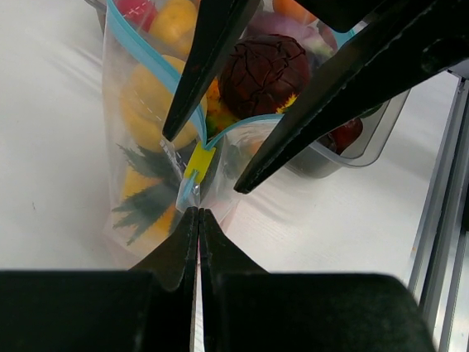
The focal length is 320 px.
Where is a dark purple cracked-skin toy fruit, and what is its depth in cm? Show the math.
Pixel: (264, 77)
Endpoints: (219, 82), (308, 67)
Size in pixels = √((308 − 219)² + (82 − 67)²) = 90 px
Actual size ≈ 6.7 cm
Depth = focal length × actual size ÷ size in pixels = 320 × 6.7 ÷ 90 = 23.8 cm
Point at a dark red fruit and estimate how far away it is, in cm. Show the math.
Pixel: (346, 133)
Endpoints: (335, 142), (363, 127)
Size in pixels = √((363 − 335)² + (142 − 127)²) = 32 px
Actual size ≈ 3.8 cm
Depth = focal length × actual size ÷ size in pixels = 320 × 3.8 ÷ 32 = 38.0 cm
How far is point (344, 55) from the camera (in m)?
0.097
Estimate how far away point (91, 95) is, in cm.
43.0
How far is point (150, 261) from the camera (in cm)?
8.6
